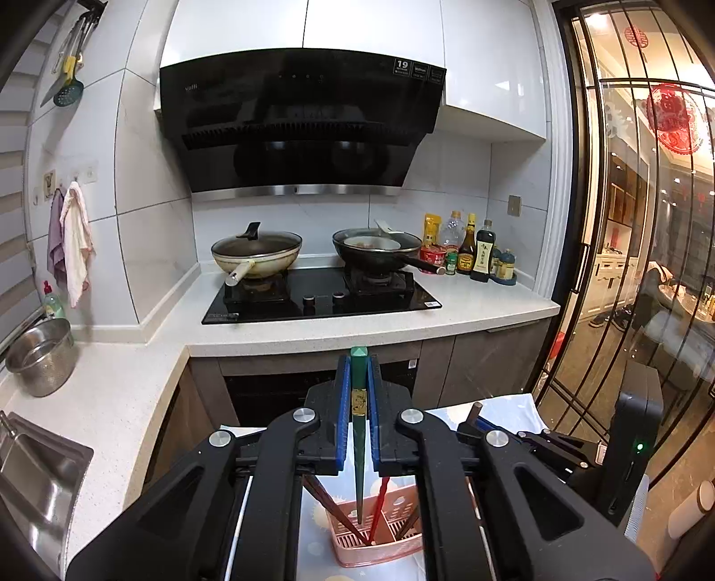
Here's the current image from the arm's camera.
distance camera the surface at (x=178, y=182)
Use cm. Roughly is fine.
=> ~82 cm
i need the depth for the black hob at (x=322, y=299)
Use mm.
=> ~897 mm
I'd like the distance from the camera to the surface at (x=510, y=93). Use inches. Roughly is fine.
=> ~28 in
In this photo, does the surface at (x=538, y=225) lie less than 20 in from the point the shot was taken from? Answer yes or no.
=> no
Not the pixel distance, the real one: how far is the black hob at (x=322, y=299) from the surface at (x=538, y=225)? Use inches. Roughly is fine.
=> ~37 in
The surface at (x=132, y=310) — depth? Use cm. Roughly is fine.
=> ~55 cm
